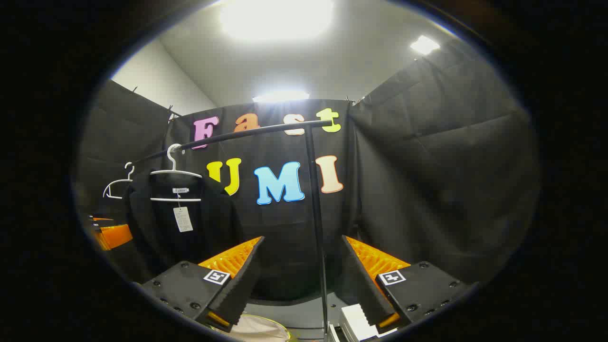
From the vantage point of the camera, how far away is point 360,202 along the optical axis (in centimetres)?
100.8

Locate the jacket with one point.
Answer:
(156,227)

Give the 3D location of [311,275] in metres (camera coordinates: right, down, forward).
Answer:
(0.044, 0.862, 0.920)

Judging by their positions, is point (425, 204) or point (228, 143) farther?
point (228, 143)

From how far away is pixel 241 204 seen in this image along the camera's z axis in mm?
1010

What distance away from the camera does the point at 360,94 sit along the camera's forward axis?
2.818 m

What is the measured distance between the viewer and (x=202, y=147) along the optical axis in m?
1.075

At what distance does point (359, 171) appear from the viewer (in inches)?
40.64

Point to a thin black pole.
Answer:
(316, 209)

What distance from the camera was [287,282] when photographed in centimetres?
87.5

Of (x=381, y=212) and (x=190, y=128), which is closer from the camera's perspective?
(x=381, y=212)

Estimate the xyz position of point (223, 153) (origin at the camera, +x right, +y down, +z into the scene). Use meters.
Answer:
(-0.649, -0.190, 1.085)

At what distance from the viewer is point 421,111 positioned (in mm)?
537

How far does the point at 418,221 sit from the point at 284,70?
3.030 meters

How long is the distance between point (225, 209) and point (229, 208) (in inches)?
0.61

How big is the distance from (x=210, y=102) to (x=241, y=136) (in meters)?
3.460

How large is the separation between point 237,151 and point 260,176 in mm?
303

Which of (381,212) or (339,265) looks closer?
(381,212)

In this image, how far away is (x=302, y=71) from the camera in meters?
2.217
